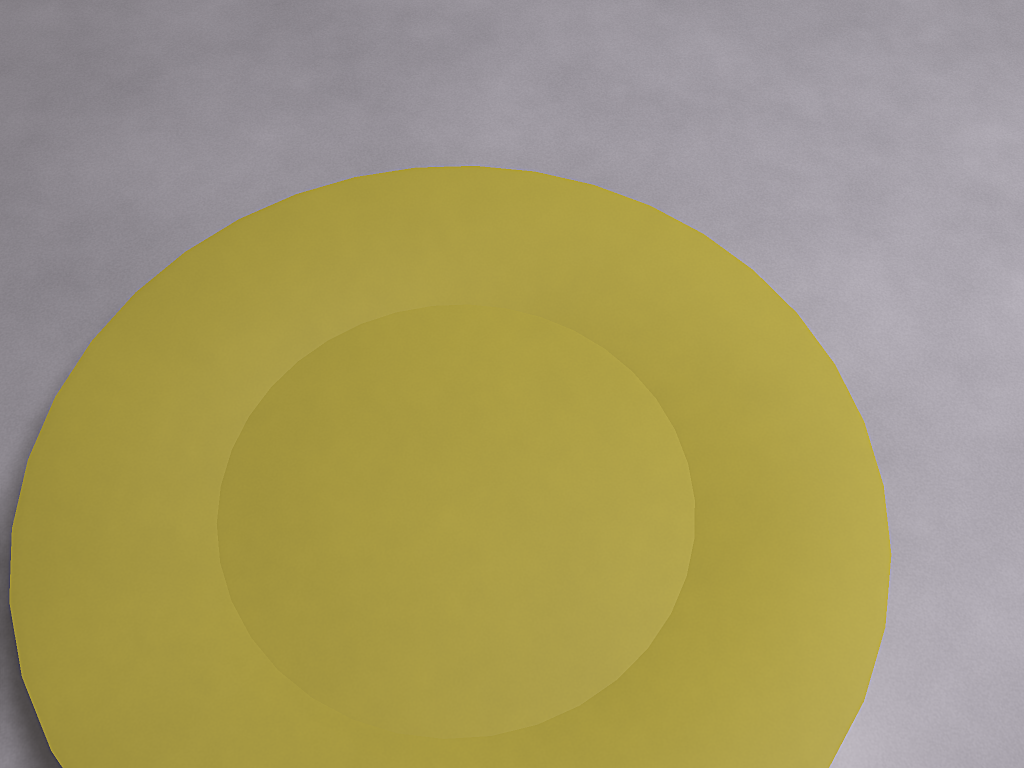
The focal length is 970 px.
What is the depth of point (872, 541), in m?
0.266
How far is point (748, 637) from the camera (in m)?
0.256
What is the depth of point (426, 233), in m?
0.329
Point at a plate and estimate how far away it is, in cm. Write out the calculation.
Pixel: (451, 498)
Edges: (26, 467), (877, 467)
Apparent size = 877 − 26 = 851 px
Actual size ≈ 24.1 cm
Distance from the camera = focal length × actual size ÷ apparent size = 970 × 24.1 ÷ 851 = 27.5 cm
